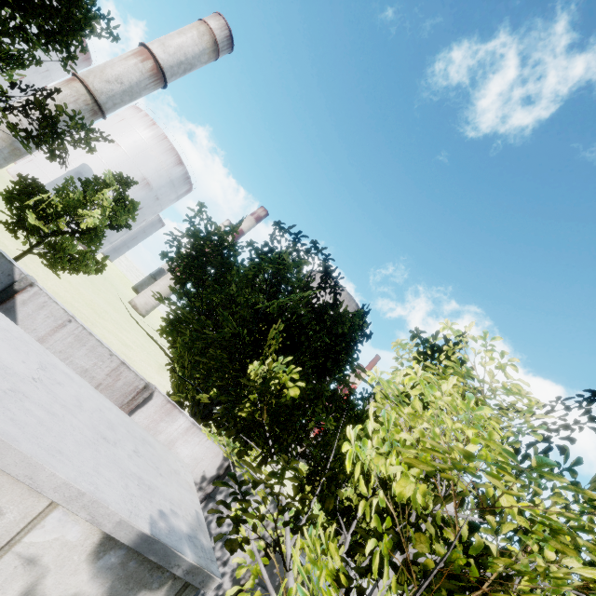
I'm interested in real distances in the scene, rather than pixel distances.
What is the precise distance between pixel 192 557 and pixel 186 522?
52 centimetres

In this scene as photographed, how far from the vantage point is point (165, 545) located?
9.77 feet

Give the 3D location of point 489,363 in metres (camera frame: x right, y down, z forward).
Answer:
(2.68, 0.92, 4.18)

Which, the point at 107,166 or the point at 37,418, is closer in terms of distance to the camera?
the point at 37,418

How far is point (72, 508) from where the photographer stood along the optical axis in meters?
2.58

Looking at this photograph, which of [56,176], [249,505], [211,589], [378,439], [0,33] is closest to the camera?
[378,439]

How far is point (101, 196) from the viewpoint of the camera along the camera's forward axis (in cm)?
1309

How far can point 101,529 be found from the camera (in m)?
2.70

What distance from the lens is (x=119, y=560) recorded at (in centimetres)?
287

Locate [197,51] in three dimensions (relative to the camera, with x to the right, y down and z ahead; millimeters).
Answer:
(-15926, -39184, 47406)

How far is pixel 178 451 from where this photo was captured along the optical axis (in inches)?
265

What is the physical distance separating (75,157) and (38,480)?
9242cm

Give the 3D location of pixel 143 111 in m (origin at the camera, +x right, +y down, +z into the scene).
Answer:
(-40.47, -49.03, 78.25)

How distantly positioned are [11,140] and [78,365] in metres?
50.2

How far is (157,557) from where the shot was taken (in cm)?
295

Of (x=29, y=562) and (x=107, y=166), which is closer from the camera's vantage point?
(x=29, y=562)

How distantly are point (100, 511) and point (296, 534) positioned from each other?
240 cm

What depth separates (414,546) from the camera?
2.76 metres

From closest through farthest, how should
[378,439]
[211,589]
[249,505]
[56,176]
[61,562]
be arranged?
[378,439] < [61,562] < [211,589] < [249,505] < [56,176]

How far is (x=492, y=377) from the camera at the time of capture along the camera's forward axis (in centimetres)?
294

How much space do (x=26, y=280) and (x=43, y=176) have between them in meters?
87.7

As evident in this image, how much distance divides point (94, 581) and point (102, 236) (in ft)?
48.3

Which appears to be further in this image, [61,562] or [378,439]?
[61,562]
